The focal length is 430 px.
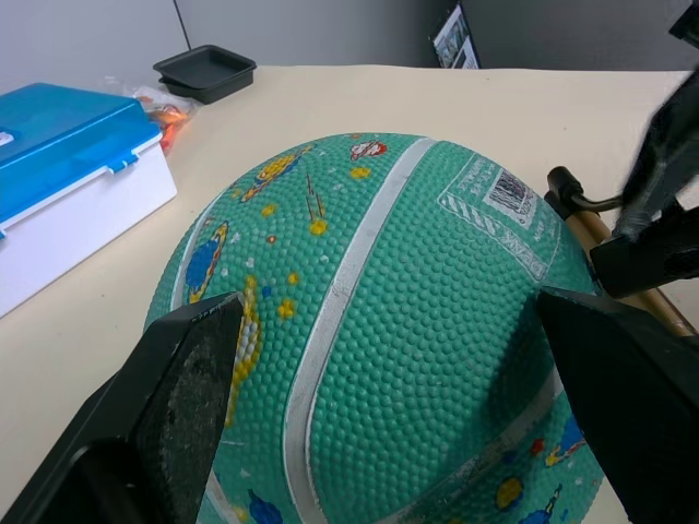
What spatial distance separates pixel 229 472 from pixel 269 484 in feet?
0.040

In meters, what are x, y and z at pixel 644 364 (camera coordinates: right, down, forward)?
(0.045, 0.016, 0.065)

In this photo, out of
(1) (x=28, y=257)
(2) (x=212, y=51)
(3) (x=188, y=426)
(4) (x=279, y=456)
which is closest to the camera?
(3) (x=188, y=426)

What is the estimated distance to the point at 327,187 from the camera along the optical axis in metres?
0.114

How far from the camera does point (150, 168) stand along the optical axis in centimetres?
39.4

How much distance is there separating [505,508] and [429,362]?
44 millimetres

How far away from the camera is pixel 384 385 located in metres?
0.087

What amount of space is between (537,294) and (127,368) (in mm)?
88

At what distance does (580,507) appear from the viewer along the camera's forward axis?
10.3 cm

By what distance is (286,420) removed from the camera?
90 millimetres

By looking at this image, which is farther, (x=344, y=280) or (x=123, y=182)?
(x=123, y=182)

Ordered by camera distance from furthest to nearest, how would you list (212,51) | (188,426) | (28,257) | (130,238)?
(212,51) > (130,238) > (28,257) > (188,426)

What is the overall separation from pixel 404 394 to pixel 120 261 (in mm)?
368

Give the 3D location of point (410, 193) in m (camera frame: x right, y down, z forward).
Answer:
(0.015, -0.016, 0.107)

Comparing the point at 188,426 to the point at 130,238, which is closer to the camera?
the point at 188,426

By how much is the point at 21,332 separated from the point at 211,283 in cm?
31.8

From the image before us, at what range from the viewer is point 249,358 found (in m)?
0.096

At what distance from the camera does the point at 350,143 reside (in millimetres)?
131

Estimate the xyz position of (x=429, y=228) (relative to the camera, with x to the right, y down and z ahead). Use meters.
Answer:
(0.019, -0.007, 0.102)

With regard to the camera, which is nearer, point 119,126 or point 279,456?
point 279,456

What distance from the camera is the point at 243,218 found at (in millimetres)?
120

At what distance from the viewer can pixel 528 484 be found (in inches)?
3.96
